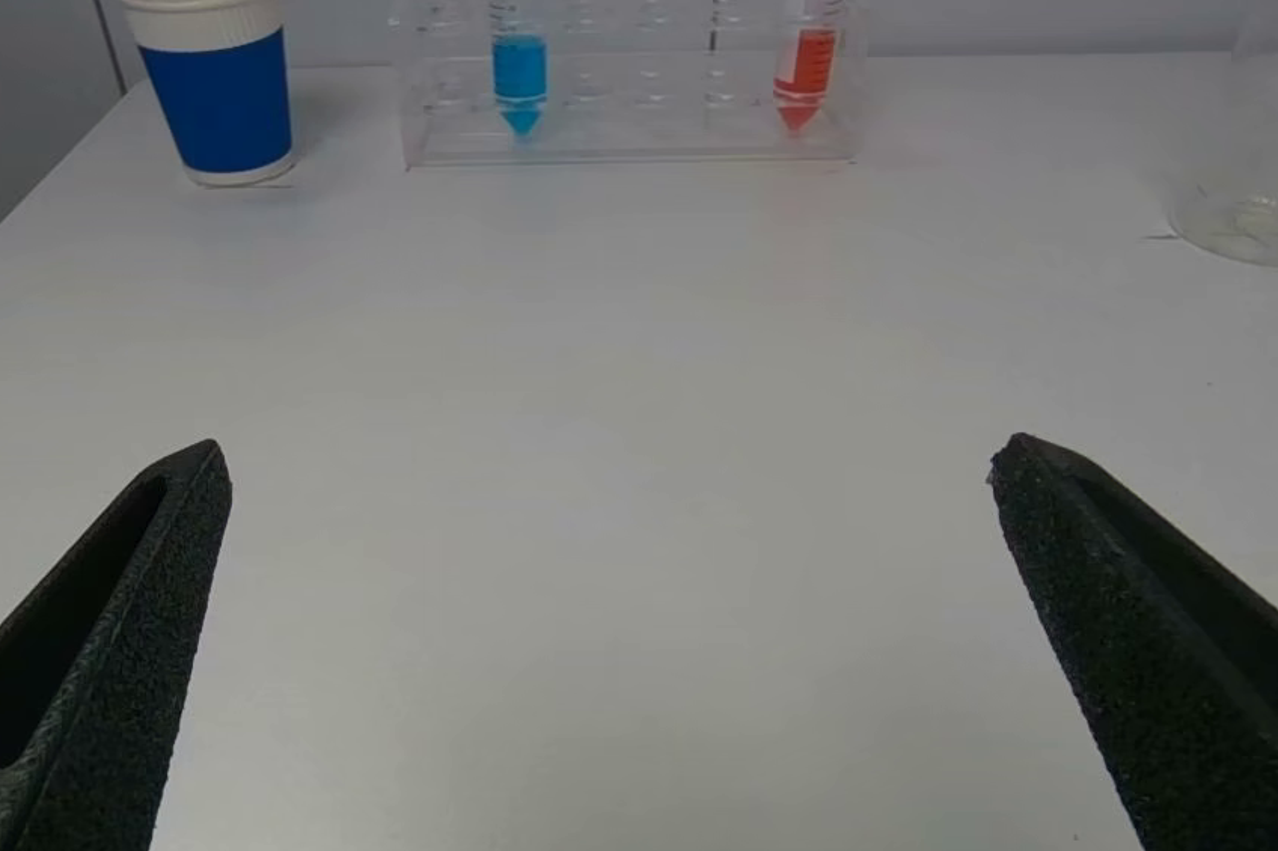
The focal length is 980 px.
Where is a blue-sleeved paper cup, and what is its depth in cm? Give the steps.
Pixel: (204, 8)
Edges: (151, 78), (285, 68)
Apparent size = √((285 - 151)² + (78 - 68)²) = 134 px
Physical size ≈ 6.3 cm
Distance = focal length × physical size / apparent size = 980 × 6.3 / 134 = 46.1 cm
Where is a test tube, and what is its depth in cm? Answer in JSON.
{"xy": [519, 53], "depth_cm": 50.2}
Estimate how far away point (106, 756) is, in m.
0.08
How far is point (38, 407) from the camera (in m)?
0.36
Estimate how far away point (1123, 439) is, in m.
0.33
